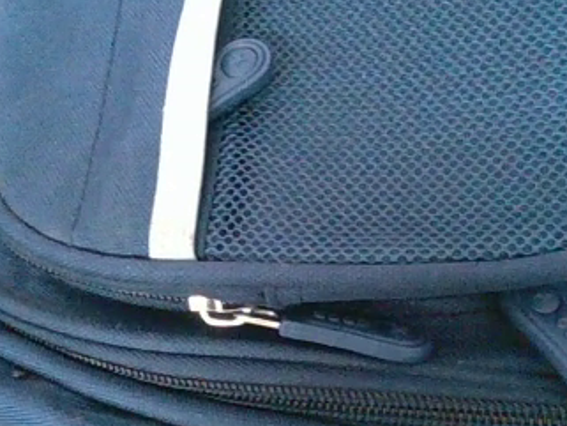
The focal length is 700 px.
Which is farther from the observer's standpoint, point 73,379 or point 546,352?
point 73,379

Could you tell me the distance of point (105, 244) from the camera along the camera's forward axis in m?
0.148

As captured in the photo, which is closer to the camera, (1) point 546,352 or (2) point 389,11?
(1) point 546,352

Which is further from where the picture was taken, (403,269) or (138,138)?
(138,138)

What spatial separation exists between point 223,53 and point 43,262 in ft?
0.200

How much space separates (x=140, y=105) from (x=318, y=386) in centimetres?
7.3

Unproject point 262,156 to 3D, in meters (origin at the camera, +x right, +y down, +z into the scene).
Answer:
(-0.004, -0.012, 0.149)

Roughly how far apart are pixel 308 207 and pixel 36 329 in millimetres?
72

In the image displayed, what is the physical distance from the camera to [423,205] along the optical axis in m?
0.138

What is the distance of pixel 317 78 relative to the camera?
0.154 m

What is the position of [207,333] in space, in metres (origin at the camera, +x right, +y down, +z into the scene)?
(-0.017, 0.027, 0.153)

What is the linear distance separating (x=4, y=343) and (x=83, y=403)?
26mm

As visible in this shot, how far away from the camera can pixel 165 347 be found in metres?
0.150

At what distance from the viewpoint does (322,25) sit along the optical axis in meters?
0.158

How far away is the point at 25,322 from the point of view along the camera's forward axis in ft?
0.537

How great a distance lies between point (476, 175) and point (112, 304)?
3.47 inches

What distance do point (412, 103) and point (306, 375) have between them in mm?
61

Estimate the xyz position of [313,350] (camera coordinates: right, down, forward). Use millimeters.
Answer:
(6, 29, 146)

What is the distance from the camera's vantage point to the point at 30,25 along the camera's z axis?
0.579 ft

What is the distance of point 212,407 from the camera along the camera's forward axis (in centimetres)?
14.8

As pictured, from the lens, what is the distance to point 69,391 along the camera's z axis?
15.9 centimetres
